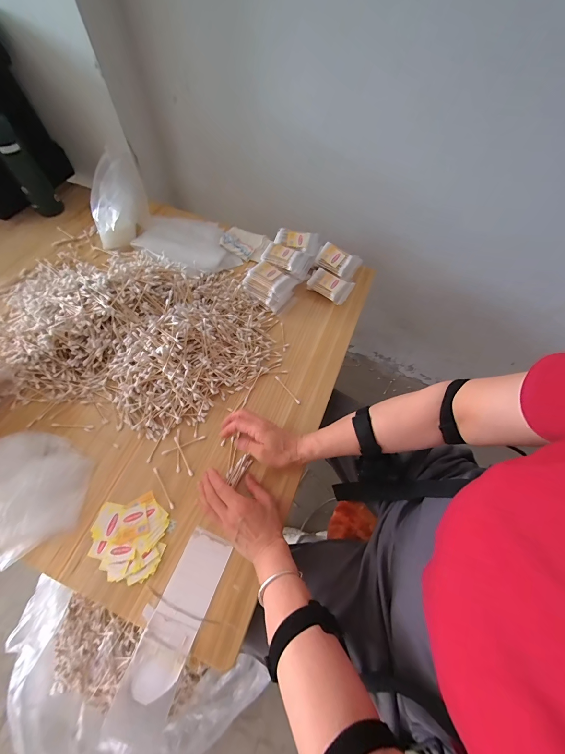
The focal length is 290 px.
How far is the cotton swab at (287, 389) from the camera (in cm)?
51.1
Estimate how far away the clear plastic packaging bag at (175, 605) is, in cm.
36.8
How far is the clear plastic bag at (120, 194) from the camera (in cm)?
62.2
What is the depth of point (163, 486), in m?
0.430
